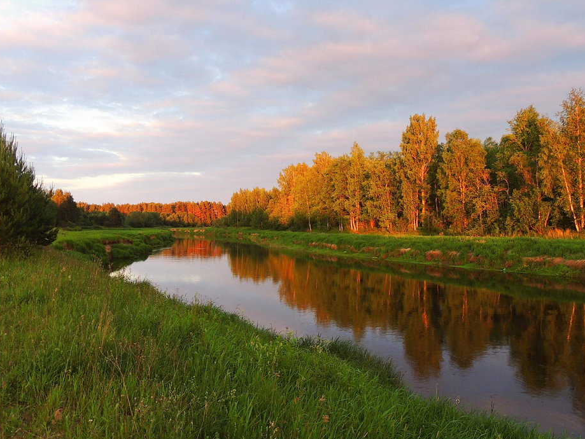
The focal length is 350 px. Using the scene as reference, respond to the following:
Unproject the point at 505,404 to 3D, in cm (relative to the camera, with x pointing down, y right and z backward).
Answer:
(476, 548, -929)

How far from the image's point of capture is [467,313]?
1834 centimetres

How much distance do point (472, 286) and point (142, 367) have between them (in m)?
24.2

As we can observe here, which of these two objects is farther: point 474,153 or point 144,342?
point 474,153

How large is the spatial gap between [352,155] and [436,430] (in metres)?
62.8

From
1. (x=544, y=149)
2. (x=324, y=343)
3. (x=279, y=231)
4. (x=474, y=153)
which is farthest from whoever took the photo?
(x=279, y=231)

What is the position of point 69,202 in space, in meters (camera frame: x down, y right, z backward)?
(-3.78, -49.42, -78.08)

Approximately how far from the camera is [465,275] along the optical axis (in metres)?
28.8

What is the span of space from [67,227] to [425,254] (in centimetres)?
7258

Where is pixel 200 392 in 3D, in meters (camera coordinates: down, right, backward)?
(2.37, -1.25, -4.91)

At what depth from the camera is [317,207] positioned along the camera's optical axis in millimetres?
71997

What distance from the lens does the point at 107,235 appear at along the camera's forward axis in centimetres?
4938

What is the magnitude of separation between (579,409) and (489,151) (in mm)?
57847

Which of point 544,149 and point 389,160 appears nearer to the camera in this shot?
point 544,149

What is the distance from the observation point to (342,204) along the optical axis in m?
66.8

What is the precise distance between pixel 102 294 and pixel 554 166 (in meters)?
40.1

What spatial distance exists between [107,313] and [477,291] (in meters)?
22.5

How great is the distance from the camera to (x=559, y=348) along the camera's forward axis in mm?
13322

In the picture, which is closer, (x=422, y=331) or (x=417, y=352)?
(x=417, y=352)

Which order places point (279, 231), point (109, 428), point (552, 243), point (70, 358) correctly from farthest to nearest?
point (279, 231) > point (552, 243) > point (70, 358) > point (109, 428)

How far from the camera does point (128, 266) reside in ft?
118

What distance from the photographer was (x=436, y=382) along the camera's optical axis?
10436 millimetres

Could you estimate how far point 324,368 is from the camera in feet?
25.6
